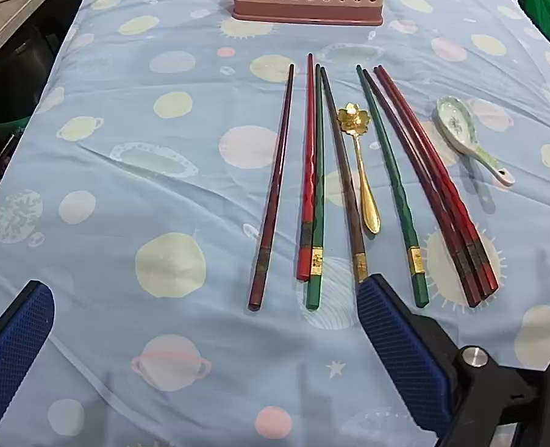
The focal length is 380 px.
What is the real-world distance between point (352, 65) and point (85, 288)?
0.31 metres

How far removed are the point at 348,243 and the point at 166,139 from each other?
162 millimetres

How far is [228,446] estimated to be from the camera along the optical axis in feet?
0.57

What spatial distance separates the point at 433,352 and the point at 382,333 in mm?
25

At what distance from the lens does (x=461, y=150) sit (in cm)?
28.3

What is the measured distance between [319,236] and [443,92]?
0.686 ft

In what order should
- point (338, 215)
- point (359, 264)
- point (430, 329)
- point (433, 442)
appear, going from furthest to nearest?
1. point (338, 215)
2. point (359, 264)
3. point (433, 442)
4. point (430, 329)

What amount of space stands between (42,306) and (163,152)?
201 millimetres

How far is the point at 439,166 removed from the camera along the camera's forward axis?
0.891 feet

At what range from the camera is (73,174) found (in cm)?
26.3

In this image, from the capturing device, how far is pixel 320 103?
1.010 ft

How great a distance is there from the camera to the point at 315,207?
0.25 meters

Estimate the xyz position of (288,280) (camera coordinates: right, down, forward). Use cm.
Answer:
(0.9, 3.4, 22.7)

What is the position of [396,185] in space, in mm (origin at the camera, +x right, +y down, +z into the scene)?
(89, -25, 262)

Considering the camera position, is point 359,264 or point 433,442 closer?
point 433,442

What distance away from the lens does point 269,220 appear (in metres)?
0.25

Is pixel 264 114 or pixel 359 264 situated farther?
pixel 264 114

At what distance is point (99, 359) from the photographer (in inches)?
7.59

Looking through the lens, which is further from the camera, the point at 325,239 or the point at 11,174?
the point at 11,174

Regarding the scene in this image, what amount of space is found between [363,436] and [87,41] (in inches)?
18.75

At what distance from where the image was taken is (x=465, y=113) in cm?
30.2

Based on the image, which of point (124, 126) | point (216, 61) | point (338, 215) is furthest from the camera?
point (216, 61)

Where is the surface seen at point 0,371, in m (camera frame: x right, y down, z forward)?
(-0.063, 0.039, 0.068)
